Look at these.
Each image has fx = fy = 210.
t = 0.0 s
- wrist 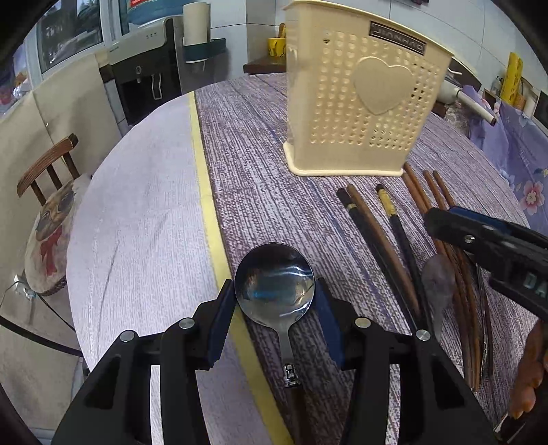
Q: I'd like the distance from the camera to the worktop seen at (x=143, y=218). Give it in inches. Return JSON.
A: {"value_in": 6.2}
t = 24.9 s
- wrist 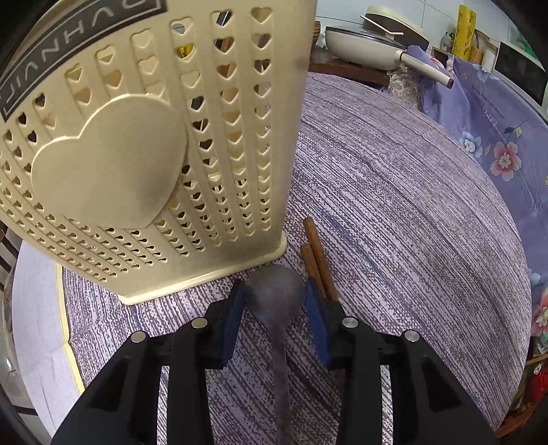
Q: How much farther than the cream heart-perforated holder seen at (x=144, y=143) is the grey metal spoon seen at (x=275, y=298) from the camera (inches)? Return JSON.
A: {"value_in": 2.9}
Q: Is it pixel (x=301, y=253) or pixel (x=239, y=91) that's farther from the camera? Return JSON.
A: {"value": "pixel (x=301, y=253)"}
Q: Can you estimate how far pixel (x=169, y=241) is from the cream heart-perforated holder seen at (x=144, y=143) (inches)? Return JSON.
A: {"value_in": 2.0}
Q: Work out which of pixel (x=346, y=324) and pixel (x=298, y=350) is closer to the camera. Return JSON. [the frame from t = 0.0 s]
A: {"value": "pixel (x=346, y=324)"}
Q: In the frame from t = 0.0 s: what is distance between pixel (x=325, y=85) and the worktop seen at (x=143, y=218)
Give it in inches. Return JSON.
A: {"value_in": 7.1}
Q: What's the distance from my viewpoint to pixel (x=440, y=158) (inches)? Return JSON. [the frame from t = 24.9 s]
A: {"value_in": 8.4}
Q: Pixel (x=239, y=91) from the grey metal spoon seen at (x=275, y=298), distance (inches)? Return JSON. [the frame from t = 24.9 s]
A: {"value_in": 4.1}
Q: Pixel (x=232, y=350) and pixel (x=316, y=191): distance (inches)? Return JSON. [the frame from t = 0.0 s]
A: {"value_in": 5.5}
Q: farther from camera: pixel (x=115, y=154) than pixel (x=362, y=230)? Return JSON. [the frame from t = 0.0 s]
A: {"value": true}
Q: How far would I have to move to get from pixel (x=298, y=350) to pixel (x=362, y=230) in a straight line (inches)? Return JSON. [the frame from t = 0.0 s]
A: {"value_in": 3.9}
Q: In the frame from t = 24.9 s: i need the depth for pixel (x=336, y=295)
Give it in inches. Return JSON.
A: {"value_in": 4.9}
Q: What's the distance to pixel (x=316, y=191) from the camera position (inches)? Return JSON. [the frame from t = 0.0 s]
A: {"value_in": 6.9}
